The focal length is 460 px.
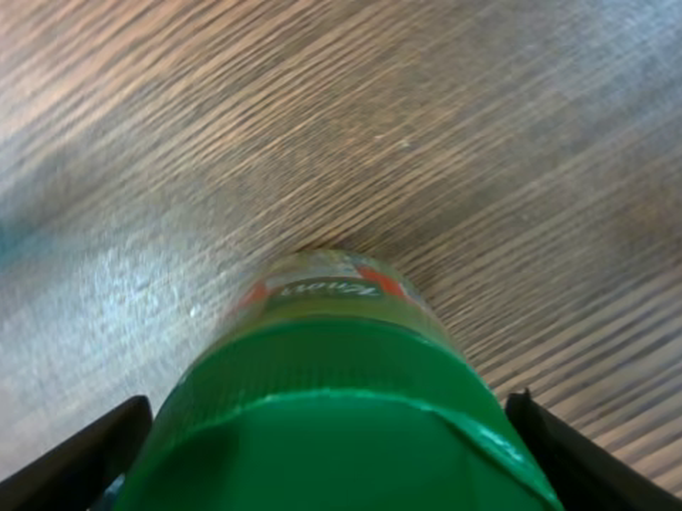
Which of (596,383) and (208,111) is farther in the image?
(596,383)

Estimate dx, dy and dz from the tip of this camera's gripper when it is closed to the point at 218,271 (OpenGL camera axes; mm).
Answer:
(-34, 29, -43)

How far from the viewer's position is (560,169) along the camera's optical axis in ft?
0.442

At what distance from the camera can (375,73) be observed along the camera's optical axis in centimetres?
12.7

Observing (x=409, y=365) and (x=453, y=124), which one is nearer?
(x=409, y=365)

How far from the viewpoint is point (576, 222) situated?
13.8 centimetres

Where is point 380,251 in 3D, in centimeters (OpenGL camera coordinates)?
(1.2, 0.1, -13.8)

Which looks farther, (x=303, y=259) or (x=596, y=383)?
(x=596, y=383)

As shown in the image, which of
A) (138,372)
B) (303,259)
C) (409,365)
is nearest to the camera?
(409,365)

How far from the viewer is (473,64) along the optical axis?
0.128 m

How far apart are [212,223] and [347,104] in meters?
0.052

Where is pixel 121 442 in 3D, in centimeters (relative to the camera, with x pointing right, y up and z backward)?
(-3.9, -3.3, -8.0)

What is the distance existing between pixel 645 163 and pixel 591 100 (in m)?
0.025

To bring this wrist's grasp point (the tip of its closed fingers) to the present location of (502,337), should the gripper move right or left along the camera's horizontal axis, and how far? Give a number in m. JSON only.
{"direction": "right", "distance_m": 0.054}

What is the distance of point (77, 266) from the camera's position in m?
0.136

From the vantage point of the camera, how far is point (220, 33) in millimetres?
123

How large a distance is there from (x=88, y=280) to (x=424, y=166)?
4.15 inches

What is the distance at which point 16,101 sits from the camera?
4.92 inches

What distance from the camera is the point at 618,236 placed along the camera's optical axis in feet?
0.459

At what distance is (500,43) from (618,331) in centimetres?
9.5

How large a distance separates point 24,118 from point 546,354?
0.170m

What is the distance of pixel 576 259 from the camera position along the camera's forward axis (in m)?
0.141

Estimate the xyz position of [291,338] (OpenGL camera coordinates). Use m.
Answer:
(-0.007, -0.012, -0.066)

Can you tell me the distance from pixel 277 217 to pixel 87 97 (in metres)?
0.062

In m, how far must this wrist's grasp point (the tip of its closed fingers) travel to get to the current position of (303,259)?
0.044

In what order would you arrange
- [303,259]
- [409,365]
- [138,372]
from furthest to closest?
[138,372] > [303,259] > [409,365]

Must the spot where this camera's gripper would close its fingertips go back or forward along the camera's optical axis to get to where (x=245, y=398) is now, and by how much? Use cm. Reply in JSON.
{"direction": "back", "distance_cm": 4.0}
